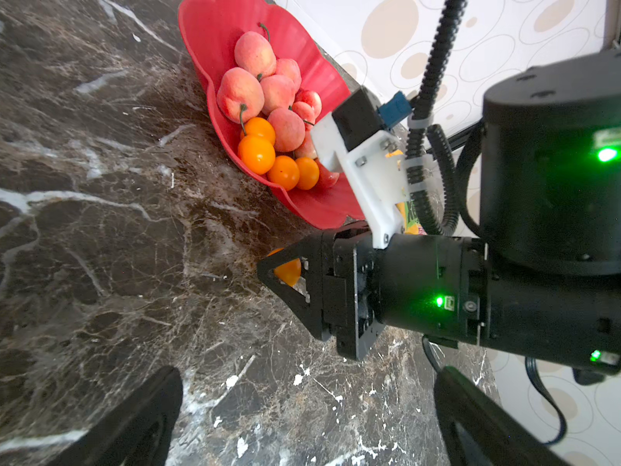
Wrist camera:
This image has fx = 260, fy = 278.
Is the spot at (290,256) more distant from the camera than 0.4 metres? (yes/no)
no

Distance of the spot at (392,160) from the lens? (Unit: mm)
167 millimetres

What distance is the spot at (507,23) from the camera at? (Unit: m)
0.509 metres

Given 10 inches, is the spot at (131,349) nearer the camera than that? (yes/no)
yes

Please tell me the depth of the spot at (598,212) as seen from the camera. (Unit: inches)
3.3 inches

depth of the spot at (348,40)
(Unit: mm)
495 millimetres

